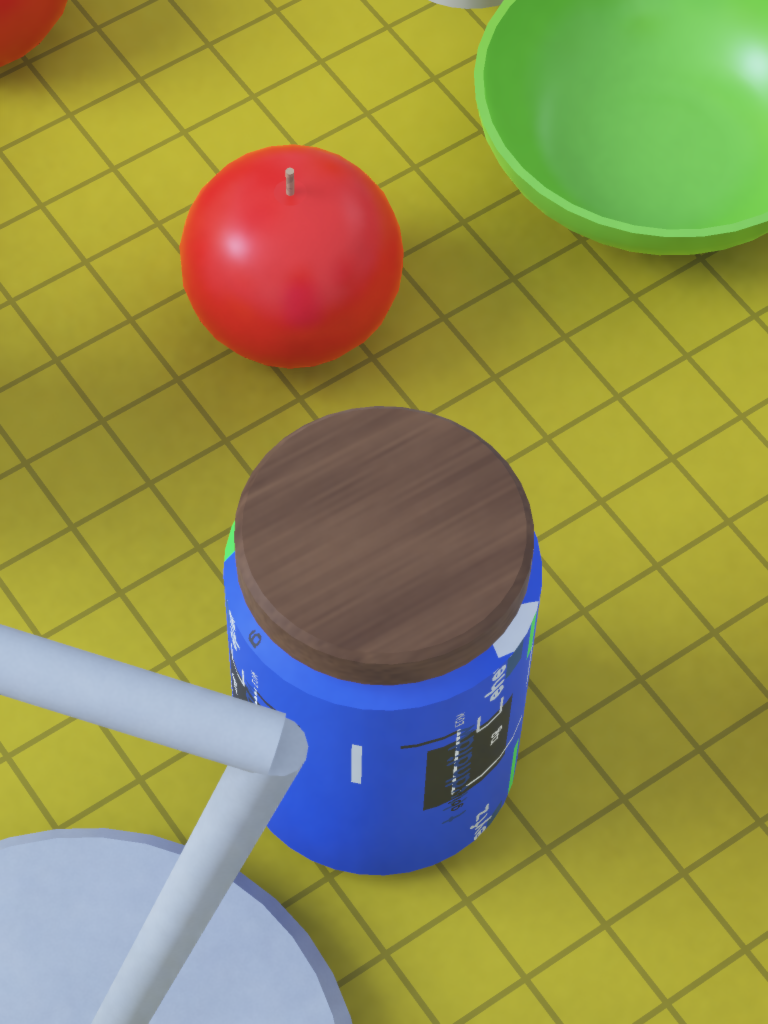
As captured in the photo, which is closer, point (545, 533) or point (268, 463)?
point (268, 463)

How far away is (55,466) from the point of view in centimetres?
78.7

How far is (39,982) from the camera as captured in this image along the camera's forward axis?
68.2 cm

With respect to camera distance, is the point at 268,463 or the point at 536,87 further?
the point at 536,87

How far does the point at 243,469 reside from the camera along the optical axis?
2.584 ft

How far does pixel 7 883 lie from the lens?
696 mm

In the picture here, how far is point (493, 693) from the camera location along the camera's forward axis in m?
0.643

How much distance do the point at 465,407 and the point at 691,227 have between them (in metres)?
0.101

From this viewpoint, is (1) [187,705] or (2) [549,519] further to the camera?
(2) [549,519]

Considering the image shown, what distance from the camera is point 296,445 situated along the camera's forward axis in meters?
0.641

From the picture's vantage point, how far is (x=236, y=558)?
0.627 meters

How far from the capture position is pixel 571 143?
851mm

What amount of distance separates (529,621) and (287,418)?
18.1 cm

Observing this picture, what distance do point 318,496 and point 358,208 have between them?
0.160 meters

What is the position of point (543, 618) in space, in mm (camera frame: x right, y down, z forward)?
(47, 32, 762)

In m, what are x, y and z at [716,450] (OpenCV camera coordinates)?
(0.103, -0.019, 0.794)

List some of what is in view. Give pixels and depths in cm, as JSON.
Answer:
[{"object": "bowl", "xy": [633, 117], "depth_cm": 85.8}]

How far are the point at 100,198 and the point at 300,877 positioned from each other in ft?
0.818
